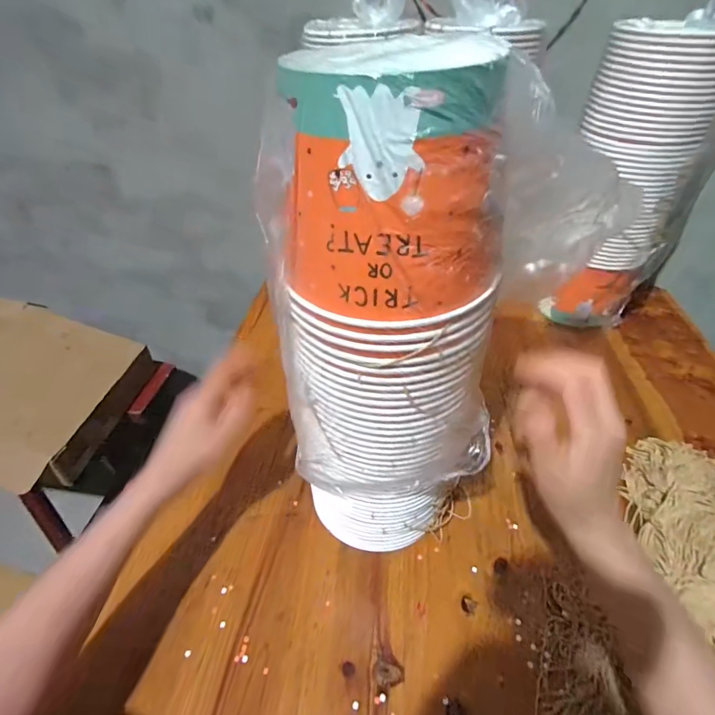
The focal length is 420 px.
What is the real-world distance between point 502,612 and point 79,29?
3.558 feet

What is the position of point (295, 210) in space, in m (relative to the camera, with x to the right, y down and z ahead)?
(-0.038, -0.091, 0.263)

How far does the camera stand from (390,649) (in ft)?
1.36

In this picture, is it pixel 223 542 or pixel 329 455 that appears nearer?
pixel 329 455

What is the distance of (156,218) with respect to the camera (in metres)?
1.00

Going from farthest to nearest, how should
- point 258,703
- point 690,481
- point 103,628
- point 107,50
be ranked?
point 107,50, point 690,481, point 103,628, point 258,703

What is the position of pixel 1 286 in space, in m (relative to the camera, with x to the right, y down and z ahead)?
(-1.043, -0.208, 1.243)

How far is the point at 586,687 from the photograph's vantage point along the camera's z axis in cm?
37.4

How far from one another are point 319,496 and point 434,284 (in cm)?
34.4

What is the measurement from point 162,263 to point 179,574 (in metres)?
0.81

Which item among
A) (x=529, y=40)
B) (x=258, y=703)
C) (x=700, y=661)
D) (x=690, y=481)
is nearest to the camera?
(x=700, y=661)

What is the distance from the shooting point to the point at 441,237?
24.5cm

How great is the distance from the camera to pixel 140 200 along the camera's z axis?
0.99 meters

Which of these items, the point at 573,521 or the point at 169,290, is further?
the point at 169,290

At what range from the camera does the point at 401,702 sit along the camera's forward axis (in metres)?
0.38

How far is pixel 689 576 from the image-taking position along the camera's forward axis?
409 mm

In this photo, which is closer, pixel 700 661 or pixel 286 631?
pixel 700 661

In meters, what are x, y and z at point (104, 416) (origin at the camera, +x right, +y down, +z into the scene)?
(-0.511, 0.120, 0.856)

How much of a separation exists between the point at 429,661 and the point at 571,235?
447 millimetres

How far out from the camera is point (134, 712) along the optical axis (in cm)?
37.5

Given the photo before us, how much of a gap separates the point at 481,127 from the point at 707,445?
60.5 centimetres

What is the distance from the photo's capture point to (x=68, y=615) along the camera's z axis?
33.9cm

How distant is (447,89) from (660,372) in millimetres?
696
